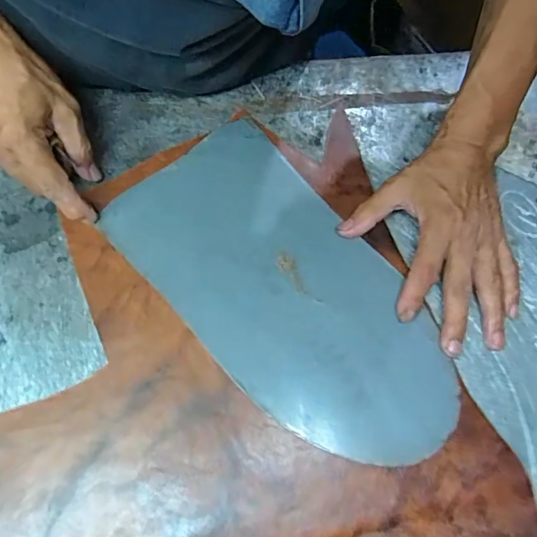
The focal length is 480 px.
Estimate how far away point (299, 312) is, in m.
0.376
